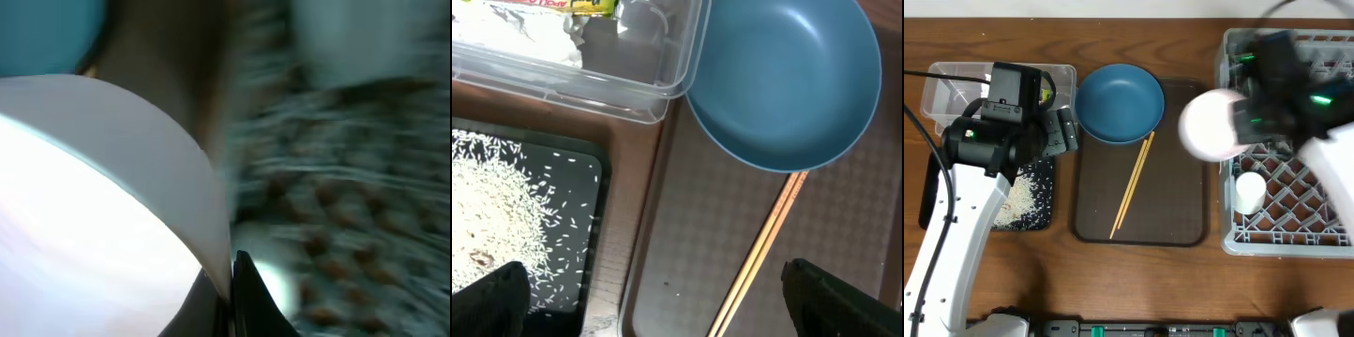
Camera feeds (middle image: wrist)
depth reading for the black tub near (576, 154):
306 mm
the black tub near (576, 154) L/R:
left
